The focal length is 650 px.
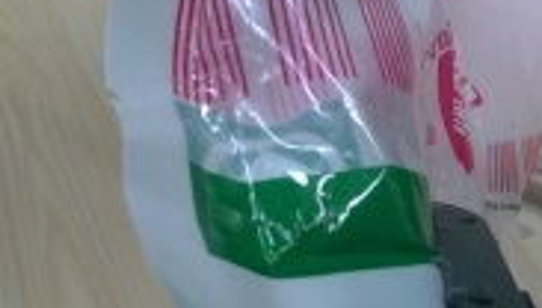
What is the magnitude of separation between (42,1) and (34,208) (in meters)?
0.167

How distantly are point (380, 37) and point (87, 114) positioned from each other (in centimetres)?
26.7

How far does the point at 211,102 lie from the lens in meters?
0.082

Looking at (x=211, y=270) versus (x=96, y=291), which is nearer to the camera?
(x=211, y=270)

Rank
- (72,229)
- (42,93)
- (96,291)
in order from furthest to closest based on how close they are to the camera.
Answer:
(42,93) → (72,229) → (96,291)

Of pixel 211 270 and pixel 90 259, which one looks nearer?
pixel 211 270

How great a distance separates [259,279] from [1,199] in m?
0.243

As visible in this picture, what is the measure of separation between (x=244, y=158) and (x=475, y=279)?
37 millimetres

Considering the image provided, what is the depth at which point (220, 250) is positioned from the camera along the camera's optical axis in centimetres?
8.1

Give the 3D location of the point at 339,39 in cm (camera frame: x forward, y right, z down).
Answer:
(8.2, 0.9, -1.4)

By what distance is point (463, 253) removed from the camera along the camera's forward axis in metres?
0.098

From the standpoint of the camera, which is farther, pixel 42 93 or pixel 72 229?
pixel 42 93

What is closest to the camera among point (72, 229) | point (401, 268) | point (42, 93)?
point (401, 268)

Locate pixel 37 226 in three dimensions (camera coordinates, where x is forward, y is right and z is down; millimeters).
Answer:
(281, -95, 31)

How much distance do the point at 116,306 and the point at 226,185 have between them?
183mm

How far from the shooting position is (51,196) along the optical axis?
0.293m

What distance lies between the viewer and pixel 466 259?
3.71 inches

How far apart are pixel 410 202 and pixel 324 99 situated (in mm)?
17

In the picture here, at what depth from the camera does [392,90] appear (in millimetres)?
84

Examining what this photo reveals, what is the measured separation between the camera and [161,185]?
0.083 meters

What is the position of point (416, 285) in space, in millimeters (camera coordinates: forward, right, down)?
(78, 18, 17)

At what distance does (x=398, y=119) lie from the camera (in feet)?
0.275

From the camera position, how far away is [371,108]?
0.082 metres
